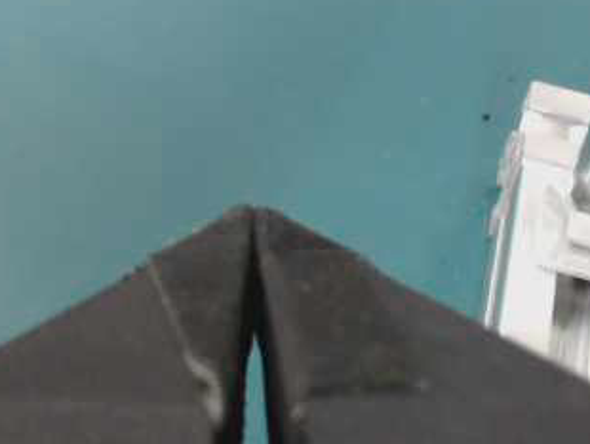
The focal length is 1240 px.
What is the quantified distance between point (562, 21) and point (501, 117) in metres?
0.052

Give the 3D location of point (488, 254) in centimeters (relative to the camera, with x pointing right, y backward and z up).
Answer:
(4.9, -31.4, -0.8)

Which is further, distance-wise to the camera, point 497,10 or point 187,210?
point 497,10

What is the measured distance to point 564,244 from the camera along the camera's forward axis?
0.911ft

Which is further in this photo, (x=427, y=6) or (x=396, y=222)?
(x=427, y=6)

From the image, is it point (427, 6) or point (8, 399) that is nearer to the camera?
point (8, 399)

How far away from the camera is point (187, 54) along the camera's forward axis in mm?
347

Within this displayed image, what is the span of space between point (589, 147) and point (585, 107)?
0.035m

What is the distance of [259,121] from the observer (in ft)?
1.094

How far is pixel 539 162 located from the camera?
29.5 cm

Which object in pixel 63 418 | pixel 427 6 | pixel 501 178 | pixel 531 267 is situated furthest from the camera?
pixel 427 6

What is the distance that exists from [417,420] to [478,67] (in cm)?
28.8

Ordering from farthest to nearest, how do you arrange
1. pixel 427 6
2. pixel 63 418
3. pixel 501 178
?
pixel 427 6 > pixel 501 178 > pixel 63 418

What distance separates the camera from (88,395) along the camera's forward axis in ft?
0.273

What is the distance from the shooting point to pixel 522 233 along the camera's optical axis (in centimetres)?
28.1

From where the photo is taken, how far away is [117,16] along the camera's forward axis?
35.3cm

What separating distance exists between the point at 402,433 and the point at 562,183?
21.7 cm

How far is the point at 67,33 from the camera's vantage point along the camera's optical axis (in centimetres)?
34.5

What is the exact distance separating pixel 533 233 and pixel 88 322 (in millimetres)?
195

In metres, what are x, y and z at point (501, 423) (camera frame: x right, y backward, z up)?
(0.014, -0.084, -0.013)

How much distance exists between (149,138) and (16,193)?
0.130 ft

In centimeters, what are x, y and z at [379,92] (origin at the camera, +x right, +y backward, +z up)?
(2.4, -34.8, 3.6)

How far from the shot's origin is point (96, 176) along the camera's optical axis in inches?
12.24
